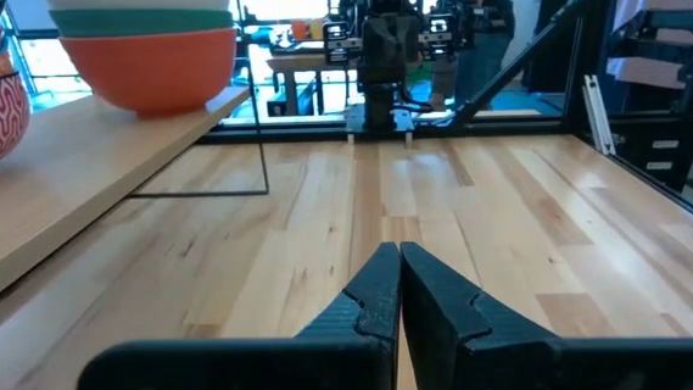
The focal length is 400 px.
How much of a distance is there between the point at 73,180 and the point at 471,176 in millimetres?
497

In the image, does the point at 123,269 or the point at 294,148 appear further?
the point at 294,148

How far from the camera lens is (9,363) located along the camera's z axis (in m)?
0.311

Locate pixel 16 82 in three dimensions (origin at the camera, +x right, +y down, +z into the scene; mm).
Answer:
(-203, -70, 248)

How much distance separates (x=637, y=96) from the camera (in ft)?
9.789

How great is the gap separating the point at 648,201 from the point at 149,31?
590mm

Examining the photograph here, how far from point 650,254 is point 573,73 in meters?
0.417

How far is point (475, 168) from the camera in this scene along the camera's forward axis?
61.1 centimetres

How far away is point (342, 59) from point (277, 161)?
0.679 feet

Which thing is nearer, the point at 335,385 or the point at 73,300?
the point at 335,385

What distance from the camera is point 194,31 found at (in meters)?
0.351

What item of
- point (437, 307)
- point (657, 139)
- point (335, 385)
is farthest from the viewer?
point (657, 139)

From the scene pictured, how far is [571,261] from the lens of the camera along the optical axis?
392 mm

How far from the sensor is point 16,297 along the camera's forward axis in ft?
1.253

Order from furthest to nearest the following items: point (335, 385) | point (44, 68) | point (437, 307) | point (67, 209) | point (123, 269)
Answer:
point (44, 68)
point (123, 269)
point (67, 209)
point (437, 307)
point (335, 385)

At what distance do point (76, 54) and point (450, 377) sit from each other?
0.402 meters

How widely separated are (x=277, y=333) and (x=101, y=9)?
29.5 centimetres

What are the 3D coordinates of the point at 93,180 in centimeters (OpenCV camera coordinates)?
(-14.6, -0.8, 23.1)

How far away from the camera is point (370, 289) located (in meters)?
0.075

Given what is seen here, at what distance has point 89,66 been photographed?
1.136 feet

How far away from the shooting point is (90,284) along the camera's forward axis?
394 millimetres

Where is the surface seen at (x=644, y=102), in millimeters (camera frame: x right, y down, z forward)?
(2301, -709, 2918)

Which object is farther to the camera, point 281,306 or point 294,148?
point 294,148
